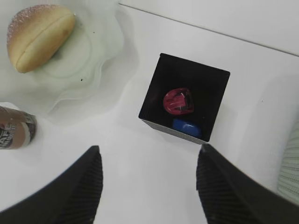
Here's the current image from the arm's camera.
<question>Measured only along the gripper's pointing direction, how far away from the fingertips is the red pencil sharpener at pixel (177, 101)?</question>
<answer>6.7 in</answer>
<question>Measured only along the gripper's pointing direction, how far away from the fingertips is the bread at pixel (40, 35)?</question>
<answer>9.5 in</answer>
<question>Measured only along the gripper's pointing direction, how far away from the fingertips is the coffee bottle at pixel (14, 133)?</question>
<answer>6.7 in</answer>
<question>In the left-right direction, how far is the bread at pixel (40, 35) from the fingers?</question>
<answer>Left 5.8 in</answer>
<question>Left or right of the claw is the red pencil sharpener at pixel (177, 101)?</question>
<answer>Right</answer>
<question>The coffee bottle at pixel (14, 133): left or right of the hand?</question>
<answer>Left</answer>
